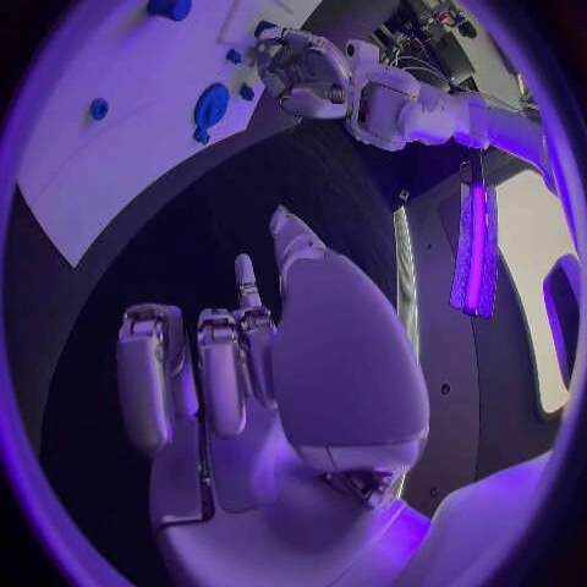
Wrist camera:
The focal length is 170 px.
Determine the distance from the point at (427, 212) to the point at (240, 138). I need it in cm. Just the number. 264
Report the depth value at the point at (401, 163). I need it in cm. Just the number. 199
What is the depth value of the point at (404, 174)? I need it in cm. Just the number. 205
